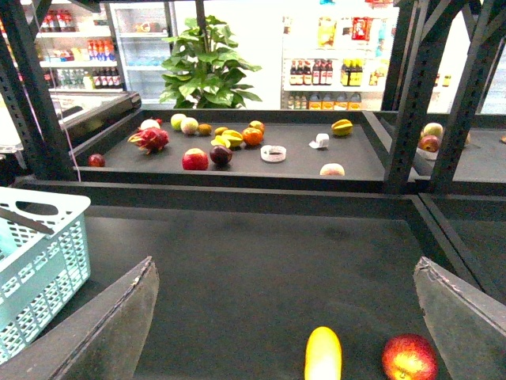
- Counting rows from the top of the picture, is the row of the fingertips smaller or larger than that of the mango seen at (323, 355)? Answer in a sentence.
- The row number is smaller for the fingertips.
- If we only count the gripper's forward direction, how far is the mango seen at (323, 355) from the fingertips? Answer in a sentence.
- Along the tool axis, the mango seen at (323, 355) sits beyond the tool tip by 0.215 metres.
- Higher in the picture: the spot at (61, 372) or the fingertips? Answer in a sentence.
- In the picture, the fingertips appear higher than the spot at (61, 372).
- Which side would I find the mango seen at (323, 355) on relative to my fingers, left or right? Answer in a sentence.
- The side of the gripper that the mango seen at (323, 355) is on is the right.
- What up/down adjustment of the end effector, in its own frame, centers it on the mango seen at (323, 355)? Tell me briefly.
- Go 0.383 metres down.
